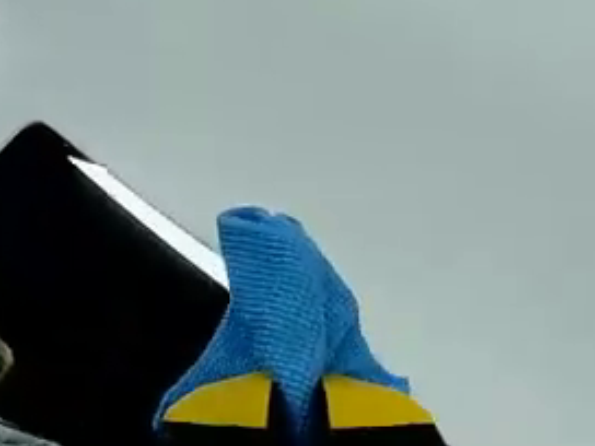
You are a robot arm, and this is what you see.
the spot at pixel (162, 182) distance from viewpoint ... 216 mm
measured depth of the spot at pixel (307, 298) ... 106 mm
real distance the spot at pixel (162, 182) to the spot at pixel (158, 79) ... 73 mm
greater camera distance (the spot at pixel (438, 291), the spot at pixel (95, 36)) ... The spot at pixel (95, 36)
depth to the spot at pixel (587, 103) ... 223 mm
